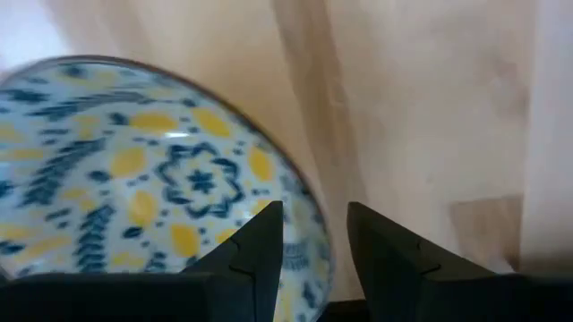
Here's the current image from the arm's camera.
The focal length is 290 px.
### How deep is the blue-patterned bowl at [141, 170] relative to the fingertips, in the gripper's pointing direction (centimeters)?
3.1 cm

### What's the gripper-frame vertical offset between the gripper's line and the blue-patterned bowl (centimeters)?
0.5 cm up

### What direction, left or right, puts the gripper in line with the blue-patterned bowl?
left

